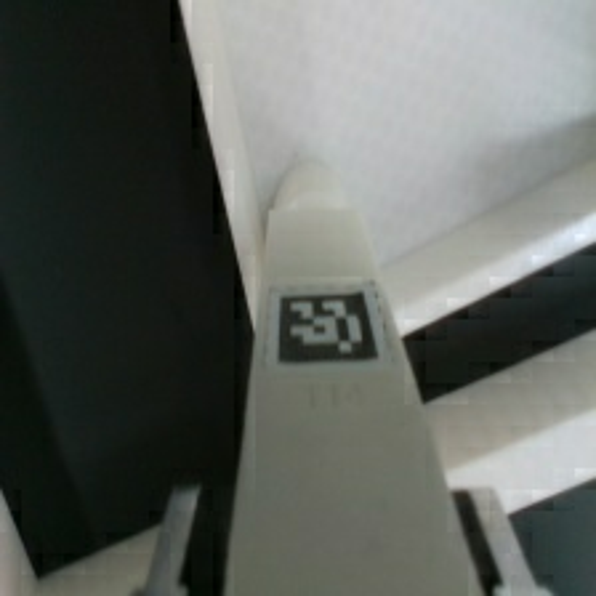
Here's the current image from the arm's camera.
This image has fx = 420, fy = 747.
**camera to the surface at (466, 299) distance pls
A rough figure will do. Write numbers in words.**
Sixteen centimetres.

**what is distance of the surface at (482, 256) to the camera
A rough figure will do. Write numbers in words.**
Sixteen centimetres.

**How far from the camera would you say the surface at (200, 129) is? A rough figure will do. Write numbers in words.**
Seventeen centimetres.

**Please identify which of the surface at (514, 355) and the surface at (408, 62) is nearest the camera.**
The surface at (408, 62).

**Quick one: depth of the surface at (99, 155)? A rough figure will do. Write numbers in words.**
Seventeen centimetres.

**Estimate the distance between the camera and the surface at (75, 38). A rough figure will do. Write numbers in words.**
Sixteen centimetres.

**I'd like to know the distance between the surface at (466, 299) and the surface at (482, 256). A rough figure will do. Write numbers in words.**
One centimetre.

